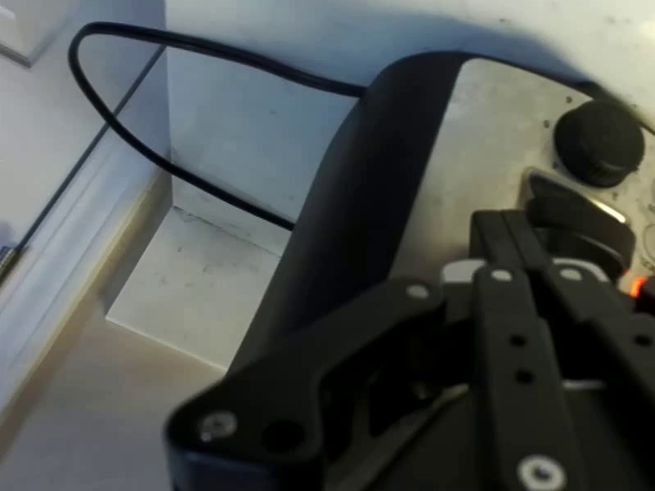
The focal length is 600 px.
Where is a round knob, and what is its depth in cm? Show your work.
Pixel: (598, 138)
Opposite edges: (566, 168), (632, 116)
Span in the image = √((632 − 566)² + (168 − 116)²) = 84 px
True span ≈ 2.8 cm
Distance = focal length × true span ÷ span in the image = 600 × 2.8 ÷ 84 = 20.0 cm
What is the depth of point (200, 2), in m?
0.269
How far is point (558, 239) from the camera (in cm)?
17.9
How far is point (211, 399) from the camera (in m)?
0.092
